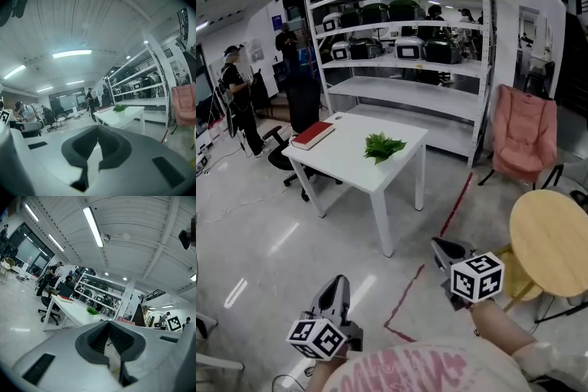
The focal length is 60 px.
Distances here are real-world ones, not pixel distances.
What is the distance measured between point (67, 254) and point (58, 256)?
88.9cm

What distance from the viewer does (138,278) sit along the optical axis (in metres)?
2.065

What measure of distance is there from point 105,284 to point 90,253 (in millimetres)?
1686

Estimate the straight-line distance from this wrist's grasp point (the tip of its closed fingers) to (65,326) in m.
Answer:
1.744

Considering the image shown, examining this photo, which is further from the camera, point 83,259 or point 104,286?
point 83,259

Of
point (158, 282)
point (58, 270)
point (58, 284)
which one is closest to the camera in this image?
point (158, 282)

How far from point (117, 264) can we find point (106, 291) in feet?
4.455

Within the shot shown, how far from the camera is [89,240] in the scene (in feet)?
5.771

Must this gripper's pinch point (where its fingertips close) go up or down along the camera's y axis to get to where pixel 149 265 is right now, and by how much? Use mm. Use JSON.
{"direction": "up", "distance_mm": 1018}

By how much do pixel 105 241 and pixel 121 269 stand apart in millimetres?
1407

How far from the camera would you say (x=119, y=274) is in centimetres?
248.7

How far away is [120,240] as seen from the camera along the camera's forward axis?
1.229 m

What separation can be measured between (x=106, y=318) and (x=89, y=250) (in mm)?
2905

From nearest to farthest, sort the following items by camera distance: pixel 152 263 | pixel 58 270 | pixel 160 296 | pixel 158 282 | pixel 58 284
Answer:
pixel 152 263 → pixel 158 282 → pixel 160 296 → pixel 58 270 → pixel 58 284

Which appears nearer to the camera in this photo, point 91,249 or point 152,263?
point 152,263

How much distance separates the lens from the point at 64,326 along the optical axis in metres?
1.350

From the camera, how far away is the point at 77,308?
95.5cm

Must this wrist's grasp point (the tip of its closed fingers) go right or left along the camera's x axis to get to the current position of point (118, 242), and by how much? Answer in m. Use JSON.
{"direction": "right", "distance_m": 0.533}

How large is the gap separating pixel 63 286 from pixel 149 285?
324.8cm

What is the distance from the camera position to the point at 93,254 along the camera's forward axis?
2394 mm

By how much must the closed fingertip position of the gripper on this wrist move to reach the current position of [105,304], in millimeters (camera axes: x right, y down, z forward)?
(214, 290, 1662)

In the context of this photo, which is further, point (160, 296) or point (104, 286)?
point (160, 296)

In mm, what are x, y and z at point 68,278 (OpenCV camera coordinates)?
(-2045, -1014, 3766)

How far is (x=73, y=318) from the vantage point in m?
0.613

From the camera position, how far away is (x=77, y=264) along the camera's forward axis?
381.7 centimetres

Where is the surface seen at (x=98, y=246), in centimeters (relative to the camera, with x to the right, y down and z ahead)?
(-4.7, -164.5, 168.7)

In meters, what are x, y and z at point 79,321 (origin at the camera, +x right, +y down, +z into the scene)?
(-0.192, 0.283, 0.562)
